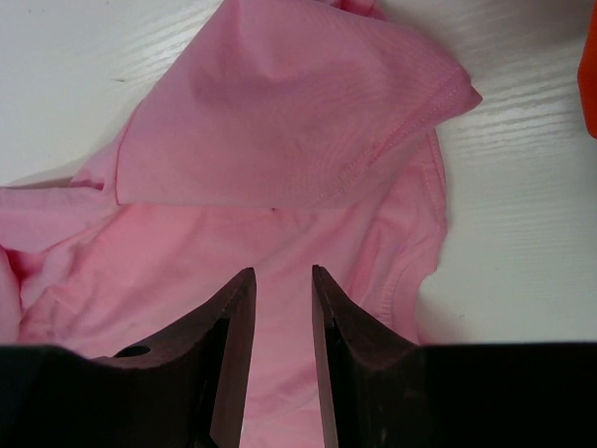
<question>Could you estimate how far the hemmed sleeve near (x=275, y=112) is from the camera?</question>
<answer>Looking through the camera, the hemmed sleeve near (x=275, y=112) is about 7.3 inches away.</answer>
<question>distance camera the spot at pixel (x=152, y=213)</question>
<answer>The camera is separated from the spot at pixel (x=152, y=213) by 11.0 inches.</answer>
<question>Camera-to-spot at pixel (x=347, y=269) range?</question>
<answer>Along the camera's viewing axis, the spot at pixel (x=347, y=269) is 10.5 inches out.</answer>
<question>the depth at the spot at pixel (x=575, y=88)?</question>
<answer>The camera depth at the spot at pixel (x=575, y=88) is 7.1 inches.</answer>
<question>checking depth order, the spot at pixel (x=79, y=0) or the spot at pixel (x=326, y=10) nearer the camera?</question>
<answer>Between the spot at pixel (x=79, y=0) and the spot at pixel (x=326, y=10), the one that comes first in depth is the spot at pixel (x=326, y=10).</answer>
<question>i need the depth for the spot at pixel (x=414, y=37)</question>
<answer>The camera is separated from the spot at pixel (x=414, y=37) by 6.4 inches.</answer>
<question>What's the straight distance from the hemmed sleeve near (x=275, y=112) over to the spot at pixel (x=414, y=37)?</question>
<answer>The distance of the hemmed sleeve near (x=275, y=112) from the spot at pixel (x=414, y=37) is about 2.7 inches.</answer>
